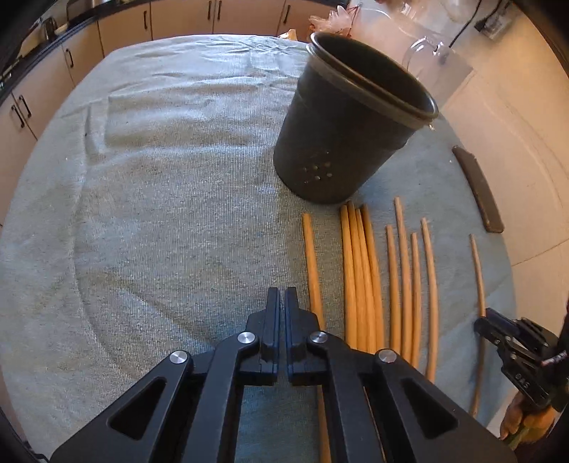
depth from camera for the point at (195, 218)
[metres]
Roughly 0.137 m
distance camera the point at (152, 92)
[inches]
Roughly 6.8 in
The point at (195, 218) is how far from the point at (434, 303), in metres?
Roughly 0.205 m
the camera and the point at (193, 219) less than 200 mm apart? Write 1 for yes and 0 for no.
1
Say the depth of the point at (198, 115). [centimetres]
Roughly 17.0 cm
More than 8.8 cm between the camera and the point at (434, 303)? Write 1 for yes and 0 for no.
1
